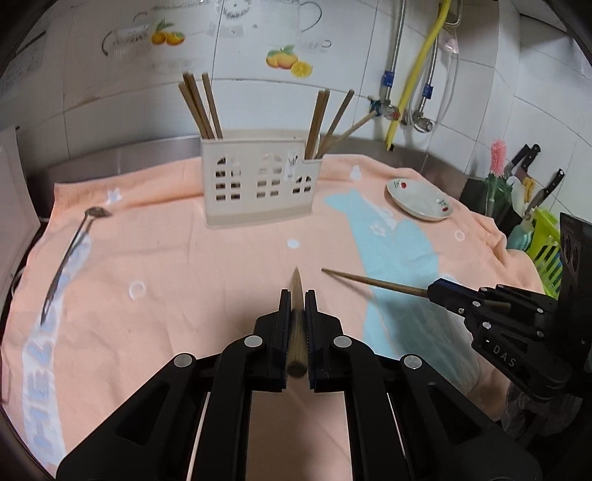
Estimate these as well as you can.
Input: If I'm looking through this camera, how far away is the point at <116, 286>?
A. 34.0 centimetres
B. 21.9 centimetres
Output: B. 21.9 centimetres
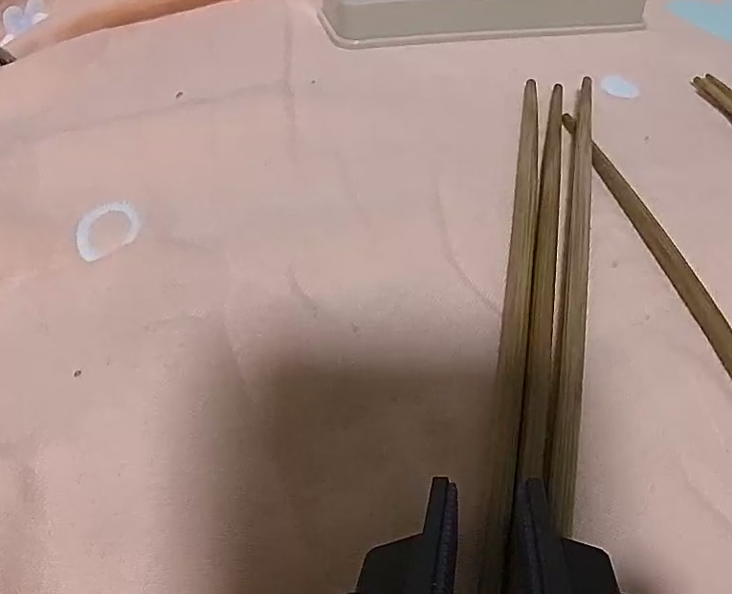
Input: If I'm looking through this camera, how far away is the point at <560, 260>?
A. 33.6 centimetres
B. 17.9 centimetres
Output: B. 17.9 centimetres
